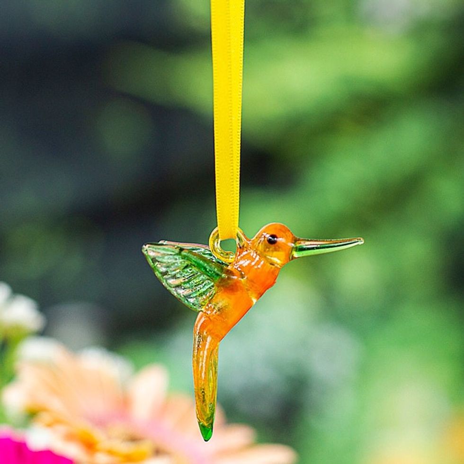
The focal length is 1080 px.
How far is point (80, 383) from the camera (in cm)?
31.0
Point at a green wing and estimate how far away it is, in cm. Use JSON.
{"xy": [185, 270], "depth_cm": 24.7}
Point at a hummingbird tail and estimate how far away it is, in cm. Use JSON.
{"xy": [205, 380], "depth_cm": 24.3}
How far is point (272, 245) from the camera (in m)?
0.249
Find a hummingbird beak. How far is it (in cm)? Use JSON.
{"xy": [322, 246], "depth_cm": 24.6}
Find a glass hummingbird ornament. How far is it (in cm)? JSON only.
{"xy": [225, 290], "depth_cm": 25.1}
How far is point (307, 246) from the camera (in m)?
0.248
